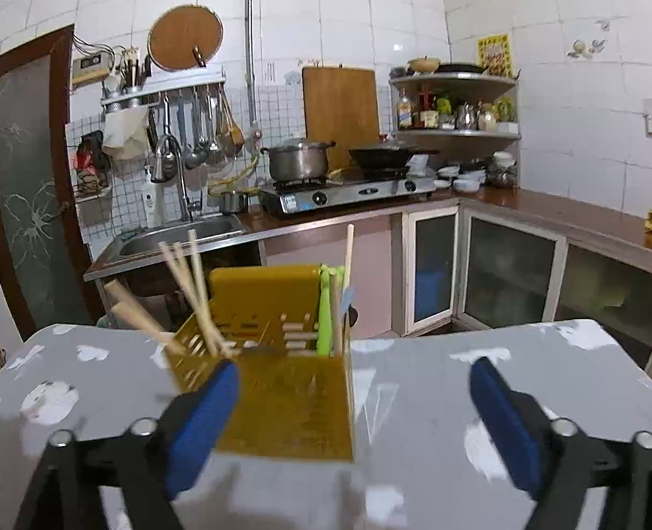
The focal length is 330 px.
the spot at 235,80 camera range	1.36 m
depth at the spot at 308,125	1.57 m
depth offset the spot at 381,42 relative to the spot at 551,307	0.55 m
